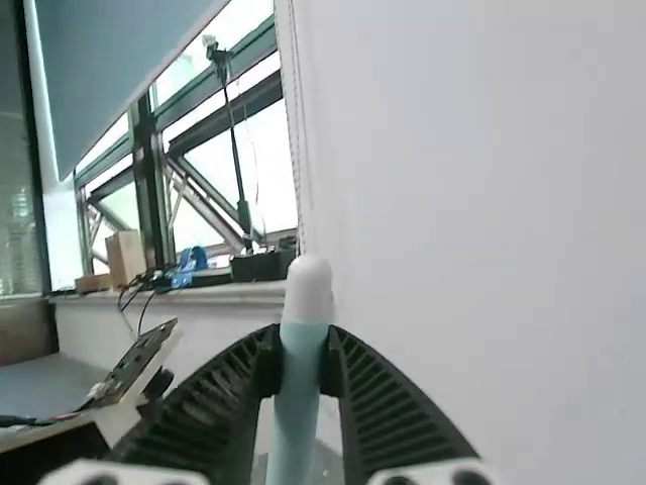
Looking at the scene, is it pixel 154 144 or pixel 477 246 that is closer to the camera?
pixel 477 246

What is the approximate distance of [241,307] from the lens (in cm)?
100.6

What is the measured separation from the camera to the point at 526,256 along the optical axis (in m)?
0.508

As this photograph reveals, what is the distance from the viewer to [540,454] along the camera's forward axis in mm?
510

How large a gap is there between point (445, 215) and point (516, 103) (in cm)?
15.4

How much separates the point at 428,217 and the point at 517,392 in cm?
23.6

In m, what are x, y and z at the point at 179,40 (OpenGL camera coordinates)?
(-0.403, 0.534, -1.208)

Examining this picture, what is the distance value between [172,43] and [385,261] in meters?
0.954

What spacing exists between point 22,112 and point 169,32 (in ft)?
7.159

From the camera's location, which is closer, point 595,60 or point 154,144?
point 595,60

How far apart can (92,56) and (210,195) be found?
0.769 metres

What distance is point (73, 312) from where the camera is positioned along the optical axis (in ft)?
7.627

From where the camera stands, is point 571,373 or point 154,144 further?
point 154,144

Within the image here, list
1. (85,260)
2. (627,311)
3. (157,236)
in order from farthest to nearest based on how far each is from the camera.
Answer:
(85,260) → (157,236) → (627,311)

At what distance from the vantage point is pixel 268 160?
129.4 centimetres

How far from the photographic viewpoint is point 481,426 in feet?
1.861

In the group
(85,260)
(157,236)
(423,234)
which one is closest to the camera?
(423,234)

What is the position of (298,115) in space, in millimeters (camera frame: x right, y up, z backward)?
(-58, 222, -793)

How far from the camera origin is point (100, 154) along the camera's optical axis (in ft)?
7.965

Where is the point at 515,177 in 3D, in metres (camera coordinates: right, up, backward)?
(0.205, 0.074, -0.511)

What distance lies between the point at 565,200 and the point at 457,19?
25.2cm

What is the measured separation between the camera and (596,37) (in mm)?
439

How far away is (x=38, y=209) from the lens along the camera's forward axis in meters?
2.845
